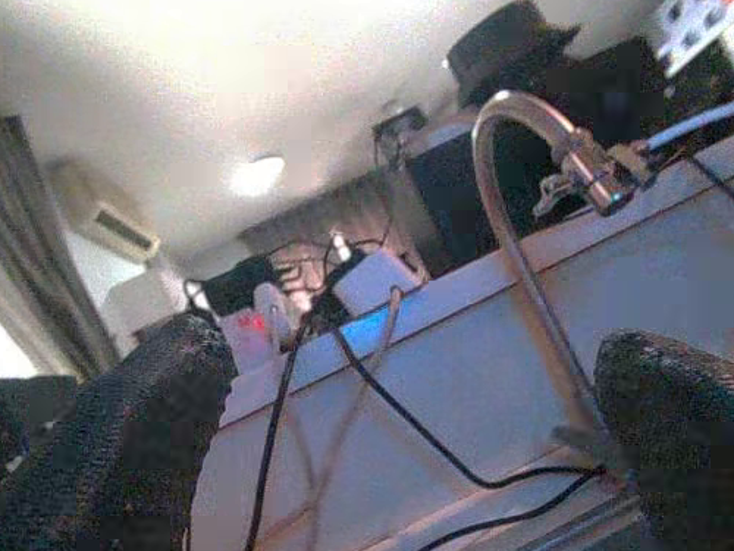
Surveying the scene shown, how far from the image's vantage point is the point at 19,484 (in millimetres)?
62

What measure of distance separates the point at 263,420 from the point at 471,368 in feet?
0.63

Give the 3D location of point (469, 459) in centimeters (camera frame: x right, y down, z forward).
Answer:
(9.1, 16.5, 52.8)

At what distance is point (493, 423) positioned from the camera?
53.2cm

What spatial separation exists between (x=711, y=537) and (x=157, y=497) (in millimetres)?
69

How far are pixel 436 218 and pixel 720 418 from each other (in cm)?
60.1

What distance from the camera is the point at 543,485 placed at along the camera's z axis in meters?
0.52

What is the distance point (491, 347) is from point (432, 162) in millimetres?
236

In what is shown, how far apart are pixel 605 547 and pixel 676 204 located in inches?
12.56

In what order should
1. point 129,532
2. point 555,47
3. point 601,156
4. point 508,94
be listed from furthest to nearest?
point 555,47, point 508,94, point 601,156, point 129,532

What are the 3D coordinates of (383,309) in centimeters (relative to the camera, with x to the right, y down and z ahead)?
(1.4, 3.0, 52.1)

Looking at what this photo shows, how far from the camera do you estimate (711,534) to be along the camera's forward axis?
0.07m

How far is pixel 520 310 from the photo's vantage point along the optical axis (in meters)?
0.54

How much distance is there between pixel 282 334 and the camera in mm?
554

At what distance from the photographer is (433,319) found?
53.7cm

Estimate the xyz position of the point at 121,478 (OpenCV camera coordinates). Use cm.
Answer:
(-2.8, 2.3, 6.7)

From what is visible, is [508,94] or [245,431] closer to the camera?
[508,94]

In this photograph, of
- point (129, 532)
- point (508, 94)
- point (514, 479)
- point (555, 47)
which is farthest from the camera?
point (555, 47)

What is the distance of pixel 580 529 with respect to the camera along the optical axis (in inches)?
18.21

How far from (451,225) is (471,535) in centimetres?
31.9

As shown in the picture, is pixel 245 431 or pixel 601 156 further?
pixel 245 431

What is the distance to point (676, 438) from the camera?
0.08 metres

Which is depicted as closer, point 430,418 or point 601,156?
point 601,156
